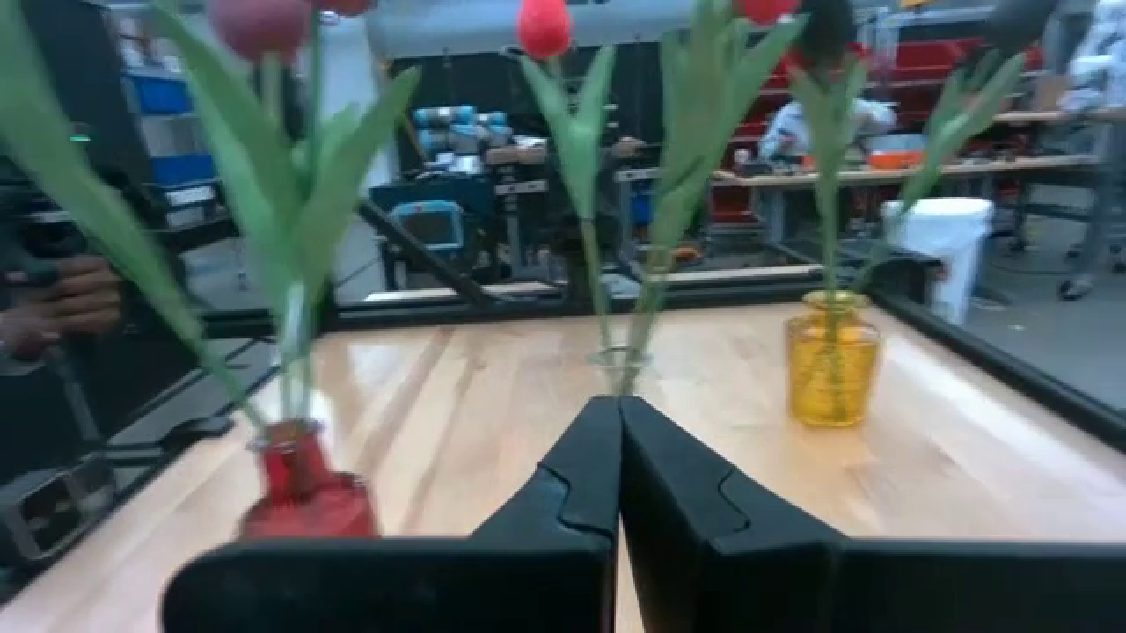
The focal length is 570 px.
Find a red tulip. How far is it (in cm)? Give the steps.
Pixel: (546, 50)
Edge pixels: (518, 29), (570, 29)
Size in the image = 570 - 518 = 52 px
Real size ≈ 3.3 cm
Depth = focal length * real size / size in the image = 570 * 3.3 / 52 = 36.2 cm
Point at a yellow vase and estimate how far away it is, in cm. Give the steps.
Pixel: (834, 361)
Edge pixels: (833, 301), (833, 426)
Size in the image = 426 - 301 = 125 px
Real size ≈ 10.0 cm
Depth = focal length * real size / size in the image = 570 * 10.0 / 125 = 45.6 cm
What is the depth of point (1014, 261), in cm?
368.9
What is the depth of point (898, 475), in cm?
38.7
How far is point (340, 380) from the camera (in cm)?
61.0
